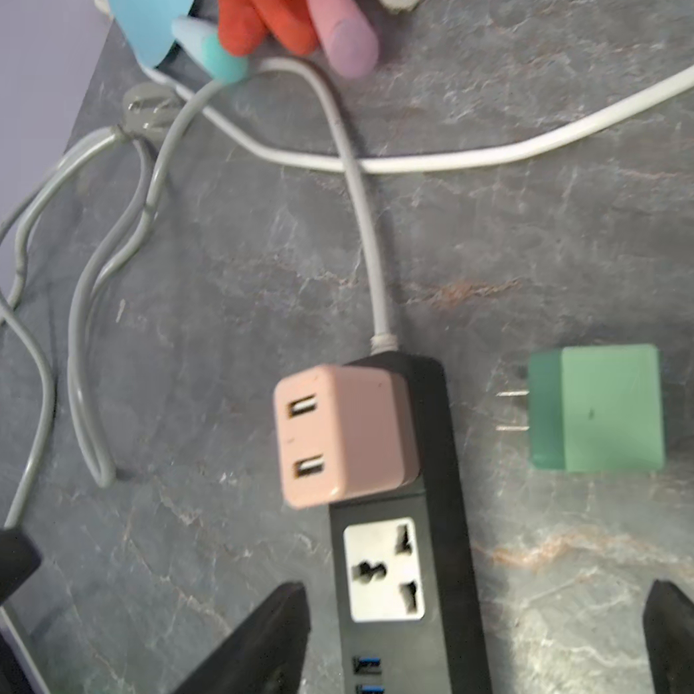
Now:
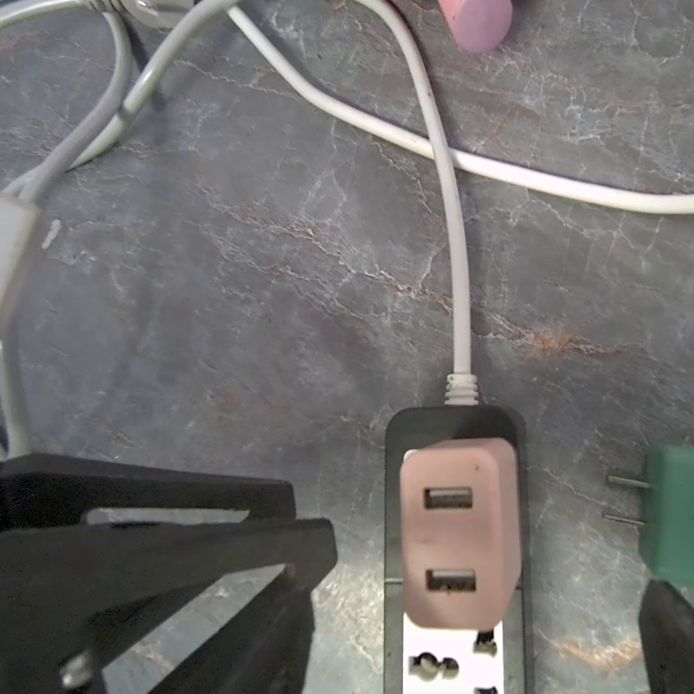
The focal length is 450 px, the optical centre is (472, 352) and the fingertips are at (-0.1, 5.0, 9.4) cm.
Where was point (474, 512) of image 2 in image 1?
[317, 410]
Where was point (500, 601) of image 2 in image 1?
[338, 475]
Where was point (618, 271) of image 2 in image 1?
[501, 218]
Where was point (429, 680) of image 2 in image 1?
[366, 583]
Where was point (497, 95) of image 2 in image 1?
[392, 105]
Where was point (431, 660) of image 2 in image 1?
[367, 567]
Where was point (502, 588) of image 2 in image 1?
[341, 465]
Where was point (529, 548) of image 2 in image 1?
[459, 473]
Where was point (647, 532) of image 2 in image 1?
[529, 433]
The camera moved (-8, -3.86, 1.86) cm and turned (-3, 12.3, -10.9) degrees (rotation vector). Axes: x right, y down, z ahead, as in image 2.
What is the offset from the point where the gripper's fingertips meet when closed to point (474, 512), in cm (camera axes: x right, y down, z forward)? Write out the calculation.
In image 1: (317, 410)
Lens distortion: small
Without the rotation = (317, 410) rotated by (3, -12.3, 10.9) degrees = (193, 348)
Parallax in x = 193 - 474 = -281 px
Pixels from centre = 193 - 472 = -279 px
Depth = (focal length * move right - pixels from centre * move ahead) / parallax = (450 * (-8) - (-279) * 1.86) / (-281) = (-3600 - (-518.94)) / (-281) = -3081.06 / (-281) = 11.0 cm
Right of the camera ~ 0.0 cm
Down from the camera ~ 3.7 cm
From the fingertips = (right, down, depth) - fingertips = (0.0, 3.7, 11.0) - (-0.1, 5.0, 9.4) = (0.1, -1.3, 1.6) cm
Between the fingers? no
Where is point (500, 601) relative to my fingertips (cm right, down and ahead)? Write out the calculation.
In image 1: (338, 475)
Lens distortion: small
Without the rotation = (338, 475) rotated by (3, -12.3, 10.9) degrees = (205, 421)
Parallax in x = 205 - 500 = -295 px
Pixels from centre = 205 - 472 = -267 px
Depth = (focal length * move right - pixels from centre * move ahead) / parallax = (450 * (-8) - (-267) * 1.86) / (-295) = (-3600 - (-496.62)) / (-295) = -3103.38 / (-295) = 10.5 cm
Right of the camera ~ 0.6 cm
Down from the camera ~ 5.4 cm
From the fingertips = (right, down, depth) - fingertips = (0.6, 5.4, 10.5) - (-0.1, 5.0, 9.4) = (0.7, 0.4, 1.1) cm
Between the fingers? maybe
